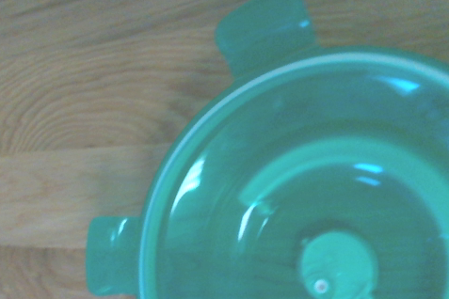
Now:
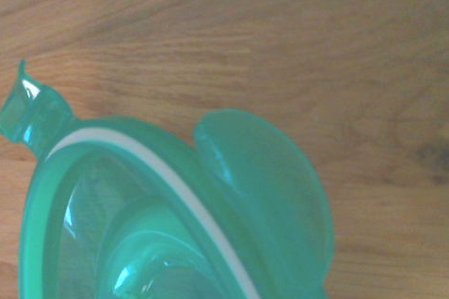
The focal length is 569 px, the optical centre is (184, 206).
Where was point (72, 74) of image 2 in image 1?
[149, 58]
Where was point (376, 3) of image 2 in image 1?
out of view
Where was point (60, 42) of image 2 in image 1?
[130, 29]
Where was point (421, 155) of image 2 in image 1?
out of view
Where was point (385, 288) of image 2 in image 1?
out of view
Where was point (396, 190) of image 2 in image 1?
out of view
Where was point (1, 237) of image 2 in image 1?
[71, 225]
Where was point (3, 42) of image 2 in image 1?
[50, 34]
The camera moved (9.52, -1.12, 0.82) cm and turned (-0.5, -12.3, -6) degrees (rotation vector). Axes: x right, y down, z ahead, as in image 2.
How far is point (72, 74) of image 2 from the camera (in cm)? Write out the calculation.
In image 1: (149, 58)
Lens distortion: small
Corrected for the turn = (149, 58) rotated by (0.5, 12.3, 6) degrees = (288, 54)
Parallax in x = 288 - 72 = 216 px
Pixels from centre = 288 - 184 = 104 px
Depth = (focal length * move right - pixels from centre * move ahead) / parallax = (569 * 9.52 - 104 * 0.82) / 216 = (5416.88 - 85.28) / 216 = 5331.6 / 216 = 24.7 cm
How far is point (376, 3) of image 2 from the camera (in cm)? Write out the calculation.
In image 1: out of view, so can't triangulate
Depth by eye ~ 15.6 cm
